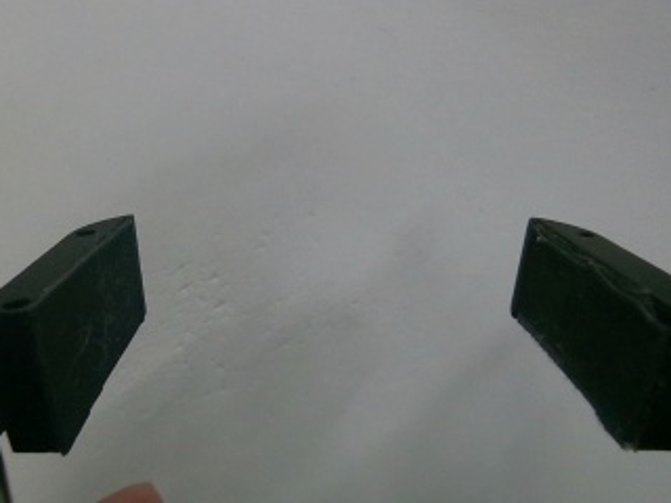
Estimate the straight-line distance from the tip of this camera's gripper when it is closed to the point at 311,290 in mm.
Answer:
31

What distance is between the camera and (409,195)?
6.20 inches

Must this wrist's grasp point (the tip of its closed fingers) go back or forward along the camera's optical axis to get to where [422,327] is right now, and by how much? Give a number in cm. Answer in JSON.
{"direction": "forward", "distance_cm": 2.7}

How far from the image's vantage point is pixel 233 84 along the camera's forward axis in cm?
17.1

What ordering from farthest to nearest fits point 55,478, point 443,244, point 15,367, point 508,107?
point 508,107
point 443,244
point 55,478
point 15,367

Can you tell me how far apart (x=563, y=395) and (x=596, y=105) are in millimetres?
114

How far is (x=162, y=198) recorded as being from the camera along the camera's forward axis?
0.148m

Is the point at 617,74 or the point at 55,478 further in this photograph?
the point at 617,74

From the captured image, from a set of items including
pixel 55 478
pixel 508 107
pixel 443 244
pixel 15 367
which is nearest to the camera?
pixel 15 367

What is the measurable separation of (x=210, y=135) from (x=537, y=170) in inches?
4.61

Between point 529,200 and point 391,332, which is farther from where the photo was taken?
point 529,200

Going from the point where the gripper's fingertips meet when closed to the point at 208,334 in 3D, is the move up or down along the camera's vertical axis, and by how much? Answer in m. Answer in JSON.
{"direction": "down", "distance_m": 0.022}

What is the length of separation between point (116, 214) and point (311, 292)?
2.73 inches

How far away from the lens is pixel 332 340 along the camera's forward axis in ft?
0.441

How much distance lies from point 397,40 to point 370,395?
14.0cm

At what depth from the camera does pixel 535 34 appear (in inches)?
7.70

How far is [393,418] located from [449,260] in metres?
0.052

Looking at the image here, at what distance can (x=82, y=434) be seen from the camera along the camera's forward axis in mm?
117

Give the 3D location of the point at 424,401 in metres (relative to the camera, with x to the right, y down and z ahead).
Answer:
(0.025, 0.042, 0.130)

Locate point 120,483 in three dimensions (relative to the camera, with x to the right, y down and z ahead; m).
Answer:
(-0.056, 0.060, 0.114)

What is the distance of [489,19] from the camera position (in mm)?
197

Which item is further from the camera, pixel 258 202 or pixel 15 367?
pixel 258 202

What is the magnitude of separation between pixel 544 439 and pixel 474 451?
0.066 feet

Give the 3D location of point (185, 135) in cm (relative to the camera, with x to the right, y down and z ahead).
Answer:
(-5.4, -4.2, 16.0)

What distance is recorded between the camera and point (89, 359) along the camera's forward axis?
3.02 inches

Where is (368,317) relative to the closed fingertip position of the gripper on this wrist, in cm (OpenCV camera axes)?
(0.8, 1.8, 2.6)

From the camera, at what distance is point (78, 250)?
0.078m
